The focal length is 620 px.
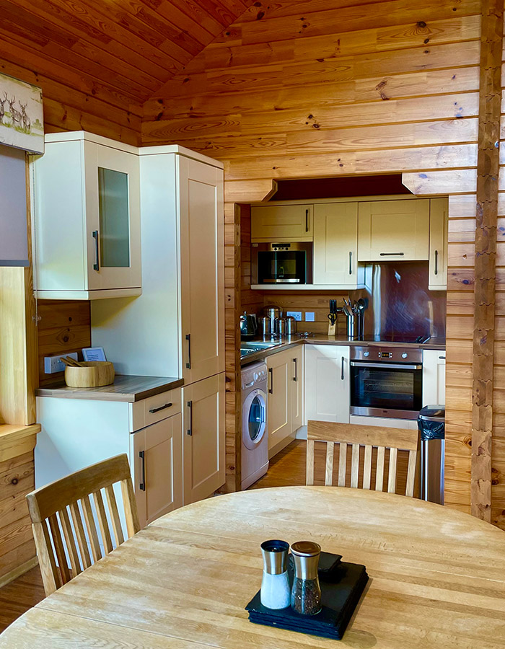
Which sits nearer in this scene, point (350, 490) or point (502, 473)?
point (350, 490)

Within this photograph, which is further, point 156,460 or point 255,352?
point 255,352

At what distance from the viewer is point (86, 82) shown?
3.43m

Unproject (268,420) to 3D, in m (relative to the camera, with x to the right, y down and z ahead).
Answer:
(0.13, 0.74, 4.80)

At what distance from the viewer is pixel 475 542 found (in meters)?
1.67

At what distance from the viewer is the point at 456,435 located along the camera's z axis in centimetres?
352

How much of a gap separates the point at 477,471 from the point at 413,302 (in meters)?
2.48

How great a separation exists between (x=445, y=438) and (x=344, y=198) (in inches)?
102

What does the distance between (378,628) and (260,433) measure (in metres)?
3.25

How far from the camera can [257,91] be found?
3.82m

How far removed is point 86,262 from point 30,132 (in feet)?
2.20

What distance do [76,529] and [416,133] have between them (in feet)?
9.25

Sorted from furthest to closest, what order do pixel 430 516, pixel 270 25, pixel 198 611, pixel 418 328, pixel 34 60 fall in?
pixel 418 328, pixel 270 25, pixel 34 60, pixel 430 516, pixel 198 611

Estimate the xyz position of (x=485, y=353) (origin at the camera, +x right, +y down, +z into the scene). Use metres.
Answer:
(1.27, 0.16, 3.39)

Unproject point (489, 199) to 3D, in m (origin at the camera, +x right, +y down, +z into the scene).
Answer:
(1.28, -0.67, 3.35)

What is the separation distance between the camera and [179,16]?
11.4 ft

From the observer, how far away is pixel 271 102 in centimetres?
379

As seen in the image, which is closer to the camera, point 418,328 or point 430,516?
point 430,516

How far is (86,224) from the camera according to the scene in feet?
9.95

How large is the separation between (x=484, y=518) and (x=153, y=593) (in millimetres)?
2583

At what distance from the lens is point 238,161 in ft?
12.9

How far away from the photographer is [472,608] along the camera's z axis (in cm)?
134

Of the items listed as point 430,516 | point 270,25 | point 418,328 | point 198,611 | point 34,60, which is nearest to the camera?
point 198,611
